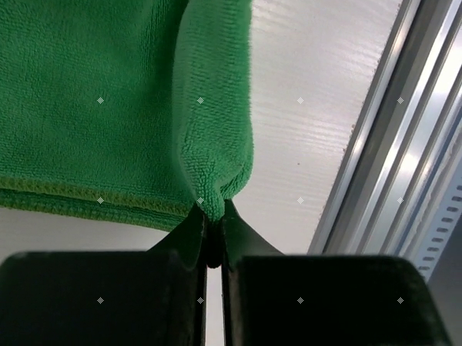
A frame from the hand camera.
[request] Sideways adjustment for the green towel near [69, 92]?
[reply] left 66 millimeters
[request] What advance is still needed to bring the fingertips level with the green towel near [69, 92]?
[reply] 31 millimeters
